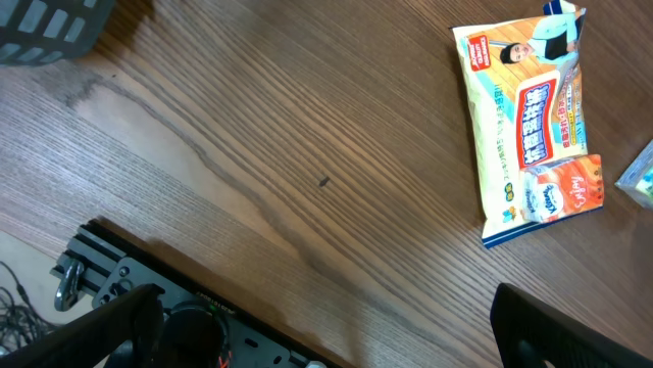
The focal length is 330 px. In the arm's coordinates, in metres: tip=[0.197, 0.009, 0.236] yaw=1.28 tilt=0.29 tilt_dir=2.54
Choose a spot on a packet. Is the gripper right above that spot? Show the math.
Packet: at (517, 54)
Spot straight below the gripper: (304, 173)
Offset right in the picture ≈ 0.185 m
Offset up in the picture ≈ 0.111 m
Picture right, in the arm's axes = (cos(yaw), sin(yaw)) = (cos(1.28), sin(1.28)) = (0.287, 0.958)
Picture up, in the arm's axes = (-sin(yaw), cos(yaw)) = (-0.958, 0.287)
Move = offset right * picture right + offset up * picture up = 0.185 * (0.287, 0.958) + 0.111 * (-0.958, 0.287) = (-0.053, 0.209) m
New position = tip + move = (0.197, 0.009) + (-0.053, 0.209) = (0.144, 0.218) m
Distance to move = sqrt((-0.053)^2 + 0.209^2) = 0.216 m
Lined up (within 0.02 m)? 0.216 >= 0.02, so no
